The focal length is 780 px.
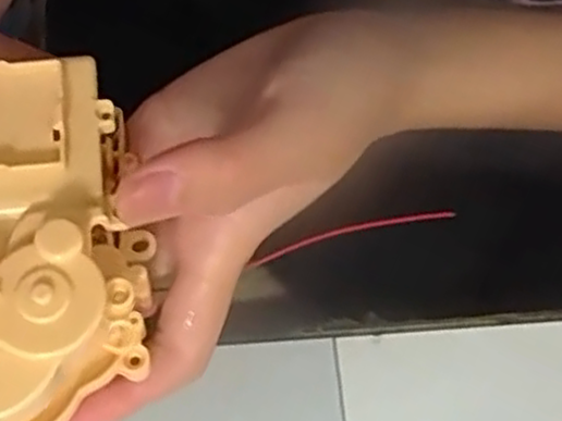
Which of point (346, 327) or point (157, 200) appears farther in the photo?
point (346, 327)

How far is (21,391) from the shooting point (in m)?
0.173

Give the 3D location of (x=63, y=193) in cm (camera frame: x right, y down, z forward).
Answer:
(-5.6, -0.4, 19.7)

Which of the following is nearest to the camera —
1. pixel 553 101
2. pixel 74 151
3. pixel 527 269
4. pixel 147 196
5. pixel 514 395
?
pixel 147 196

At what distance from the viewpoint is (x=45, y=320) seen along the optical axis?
17.6 cm

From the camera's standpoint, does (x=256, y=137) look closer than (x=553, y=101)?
Yes

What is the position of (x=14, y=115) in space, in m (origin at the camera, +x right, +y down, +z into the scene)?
(-0.072, -0.025, 0.204)

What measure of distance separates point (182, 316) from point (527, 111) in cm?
16.1

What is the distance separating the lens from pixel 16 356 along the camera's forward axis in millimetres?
176

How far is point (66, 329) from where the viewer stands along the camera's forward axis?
17.7 centimetres

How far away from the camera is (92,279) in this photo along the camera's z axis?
18.2cm

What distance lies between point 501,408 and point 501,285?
0.437ft

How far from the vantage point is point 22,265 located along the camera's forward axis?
0.592ft

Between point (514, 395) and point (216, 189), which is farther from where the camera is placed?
point (514, 395)

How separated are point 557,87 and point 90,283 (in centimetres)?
20.1

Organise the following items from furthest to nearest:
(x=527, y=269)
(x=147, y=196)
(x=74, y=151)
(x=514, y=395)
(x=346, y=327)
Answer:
(x=514, y=395), (x=527, y=269), (x=346, y=327), (x=74, y=151), (x=147, y=196)

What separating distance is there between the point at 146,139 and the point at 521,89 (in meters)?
0.145

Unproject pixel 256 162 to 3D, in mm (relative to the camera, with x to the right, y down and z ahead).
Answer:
(-6, -11, 186)

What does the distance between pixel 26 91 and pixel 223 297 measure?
0.078 m

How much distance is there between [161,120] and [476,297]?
10.10 inches

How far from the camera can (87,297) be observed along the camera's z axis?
0.591 ft

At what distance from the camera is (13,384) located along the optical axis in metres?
0.174

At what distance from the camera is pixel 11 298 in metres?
0.177
